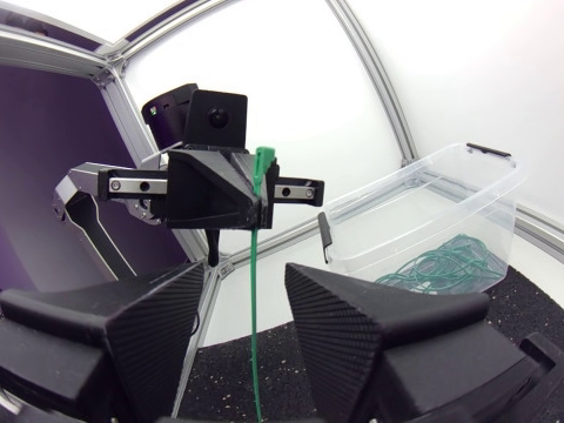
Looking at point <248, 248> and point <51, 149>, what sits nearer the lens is point <248, 248>.
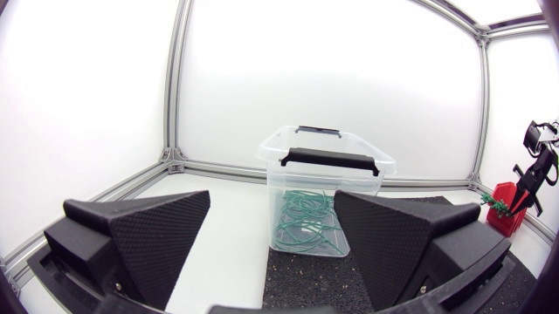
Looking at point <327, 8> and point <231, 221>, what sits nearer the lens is point <231, 221>.
